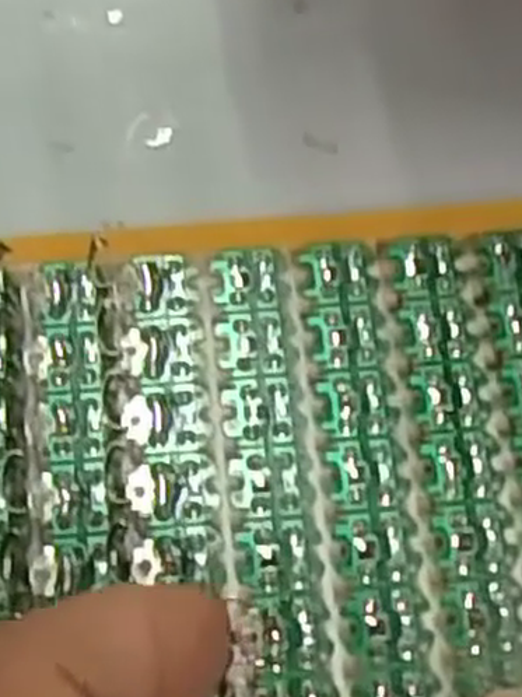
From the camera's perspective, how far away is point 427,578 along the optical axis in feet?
0.466

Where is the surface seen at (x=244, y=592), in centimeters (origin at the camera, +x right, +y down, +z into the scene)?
(-0.2, 3.3, 14.0)

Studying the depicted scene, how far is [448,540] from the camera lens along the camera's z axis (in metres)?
0.144

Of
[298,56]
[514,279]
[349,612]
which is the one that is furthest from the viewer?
[298,56]

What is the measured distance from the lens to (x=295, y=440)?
0.150 m

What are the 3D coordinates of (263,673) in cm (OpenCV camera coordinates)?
(0.0, 4.3, 13.6)

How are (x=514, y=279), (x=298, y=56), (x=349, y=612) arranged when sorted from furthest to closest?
(x=298, y=56) → (x=514, y=279) → (x=349, y=612)

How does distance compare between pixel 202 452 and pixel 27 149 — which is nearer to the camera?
pixel 202 452

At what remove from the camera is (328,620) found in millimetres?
140

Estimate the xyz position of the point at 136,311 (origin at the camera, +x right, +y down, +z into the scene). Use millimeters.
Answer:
(-19, -5, 157)

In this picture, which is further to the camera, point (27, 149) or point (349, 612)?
point (27, 149)

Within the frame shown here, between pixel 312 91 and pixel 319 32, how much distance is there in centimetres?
1.3

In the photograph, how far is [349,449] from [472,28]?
0.282ft

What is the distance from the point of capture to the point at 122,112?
0.178 meters

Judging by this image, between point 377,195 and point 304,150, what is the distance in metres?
0.014

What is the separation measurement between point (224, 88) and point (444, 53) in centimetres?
4.0

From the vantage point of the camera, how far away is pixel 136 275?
16.0cm

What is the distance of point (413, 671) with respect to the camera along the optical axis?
0.137 metres

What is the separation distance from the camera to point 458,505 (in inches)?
5.77

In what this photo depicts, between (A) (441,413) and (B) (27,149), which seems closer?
(A) (441,413)

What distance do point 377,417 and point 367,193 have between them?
41 millimetres

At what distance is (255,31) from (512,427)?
0.272ft

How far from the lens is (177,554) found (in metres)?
0.142
